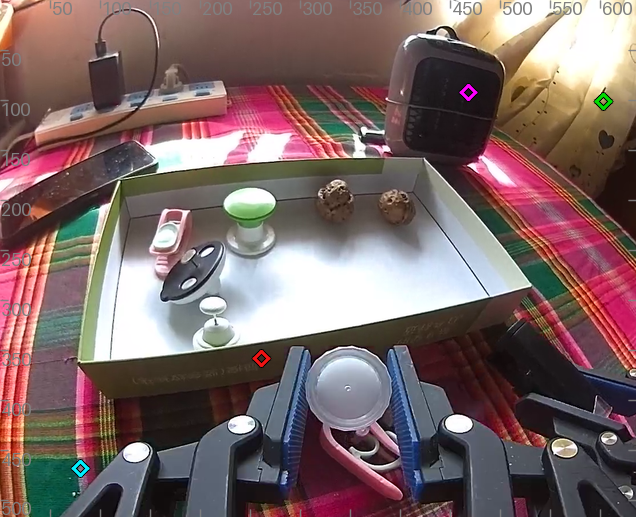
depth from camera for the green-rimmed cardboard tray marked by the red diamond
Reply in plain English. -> It's about 5.9 inches away.
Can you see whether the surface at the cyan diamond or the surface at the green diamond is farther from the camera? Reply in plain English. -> I think the surface at the green diamond.
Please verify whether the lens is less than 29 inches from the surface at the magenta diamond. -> yes
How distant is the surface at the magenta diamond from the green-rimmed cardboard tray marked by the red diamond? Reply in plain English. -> My estimate is 11.9 inches.
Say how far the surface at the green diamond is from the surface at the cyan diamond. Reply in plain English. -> I get 41.8 inches.
